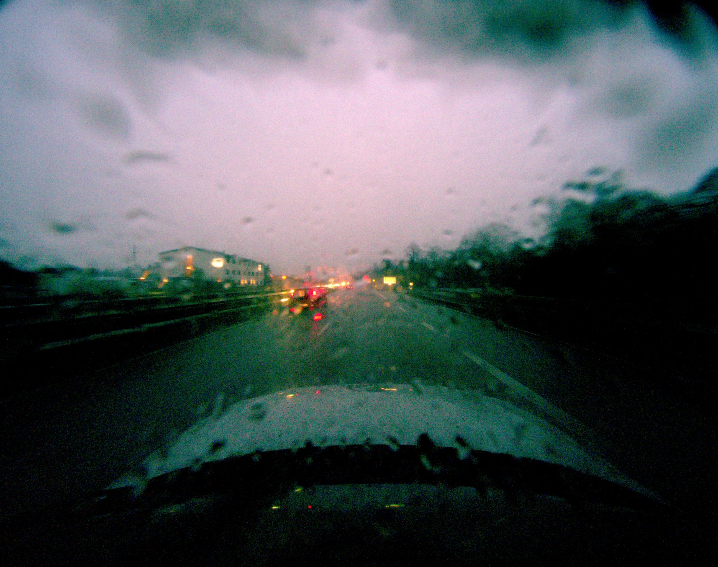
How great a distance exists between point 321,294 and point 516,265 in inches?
796

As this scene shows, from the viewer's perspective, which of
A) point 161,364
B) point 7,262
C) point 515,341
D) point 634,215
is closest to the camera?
point 161,364

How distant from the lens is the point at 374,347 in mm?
6570

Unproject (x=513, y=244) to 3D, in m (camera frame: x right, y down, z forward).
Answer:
(20.12, -5.05, 36.26)

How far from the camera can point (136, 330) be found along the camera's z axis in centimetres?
772

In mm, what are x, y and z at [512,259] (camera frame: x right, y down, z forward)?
(13420, -1982, 24324)

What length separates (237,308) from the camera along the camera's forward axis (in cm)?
1376

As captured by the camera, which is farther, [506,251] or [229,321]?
[506,251]

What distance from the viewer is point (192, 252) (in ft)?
222

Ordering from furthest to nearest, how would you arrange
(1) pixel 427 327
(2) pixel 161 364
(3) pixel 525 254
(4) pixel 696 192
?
(4) pixel 696 192
(3) pixel 525 254
(1) pixel 427 327
(2) pixel 161 364

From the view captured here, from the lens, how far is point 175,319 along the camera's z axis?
8.61 m

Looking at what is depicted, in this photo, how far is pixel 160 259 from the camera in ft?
220

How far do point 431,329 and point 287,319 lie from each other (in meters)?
6.80

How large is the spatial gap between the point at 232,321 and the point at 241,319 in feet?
3.23

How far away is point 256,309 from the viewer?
52.1ft

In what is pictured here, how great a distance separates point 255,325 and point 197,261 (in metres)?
69.3

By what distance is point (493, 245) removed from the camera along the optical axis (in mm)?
32231

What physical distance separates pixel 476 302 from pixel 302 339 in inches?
446

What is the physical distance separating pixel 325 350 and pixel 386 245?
61534mm

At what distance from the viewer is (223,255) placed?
6853 centimetres

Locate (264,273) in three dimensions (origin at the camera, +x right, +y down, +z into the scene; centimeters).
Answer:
(-2035, -167, 5517)

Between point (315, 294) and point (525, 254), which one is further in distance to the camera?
point (525, 254)

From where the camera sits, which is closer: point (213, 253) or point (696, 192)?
point (696, 192)
